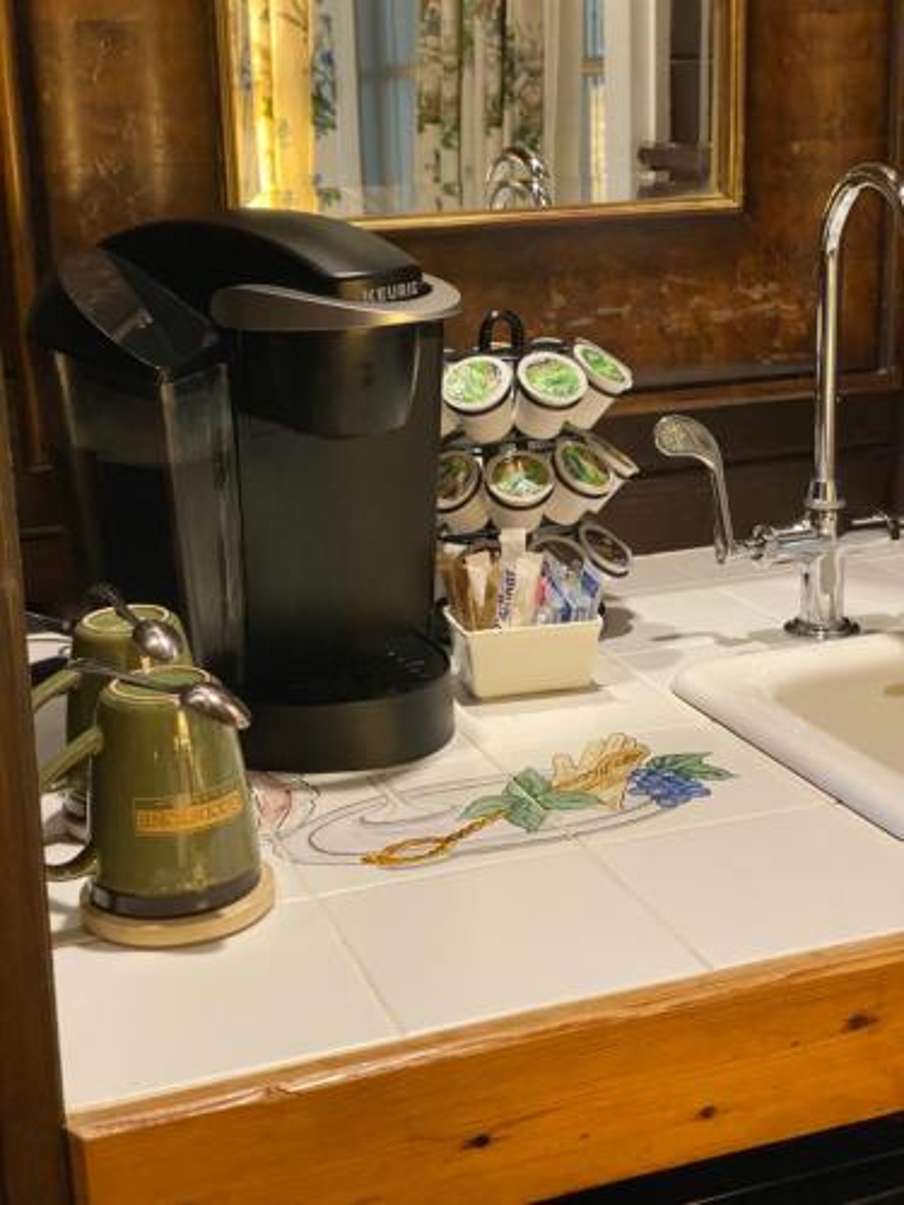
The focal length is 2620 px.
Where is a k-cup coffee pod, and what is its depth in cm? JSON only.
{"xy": [480, 396], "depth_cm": 171.3}
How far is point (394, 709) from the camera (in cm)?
154.9
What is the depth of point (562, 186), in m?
1.91
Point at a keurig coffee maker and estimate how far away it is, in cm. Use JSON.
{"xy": [268, 466], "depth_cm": 154.4}
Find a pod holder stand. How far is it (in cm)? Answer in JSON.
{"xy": [514, 435], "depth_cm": 175.0}
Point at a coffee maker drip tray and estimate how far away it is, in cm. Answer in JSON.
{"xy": [355, 712], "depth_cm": 154.5}
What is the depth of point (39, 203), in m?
1.79
